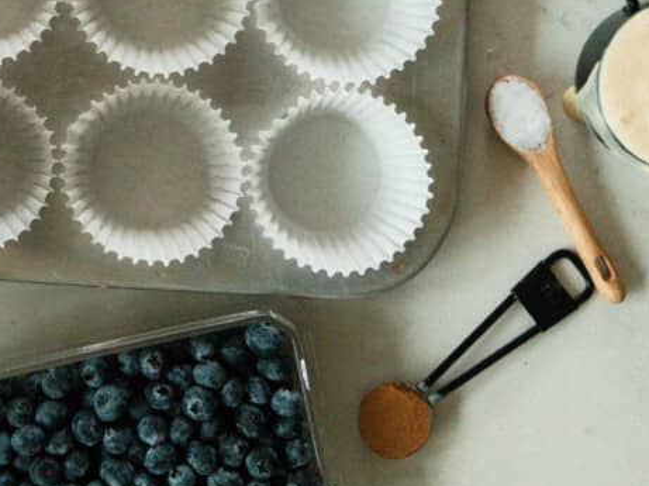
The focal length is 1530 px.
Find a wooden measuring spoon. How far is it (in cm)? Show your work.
Position in the image: (542, 157)
Endpoints: (499, 76), (617, 302)
Size in the image = sqrt((617 - 499)^2 + (302 - 76)^2) = 255 px
Actual size ≈ 11.0 cm
Depth = focal length * actual size / size in the image = 1530 * 11.0 / 255 = 66.0 cm
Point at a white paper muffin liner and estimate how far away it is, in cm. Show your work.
Position in the image: (383, 206)
Endpoints: (256, 223), (424, 150)
Size in the image = sqrt((424 - 256)^2 + (223 - 150)^2) = 183 px
Actual size ≈ 7.8 cm
Depth = focal length * actual size / size in the image = 1530 * 7.8 / 183 = 65.2 cm
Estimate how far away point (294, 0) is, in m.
0.670
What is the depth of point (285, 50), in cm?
64.5
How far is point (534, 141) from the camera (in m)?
0.657
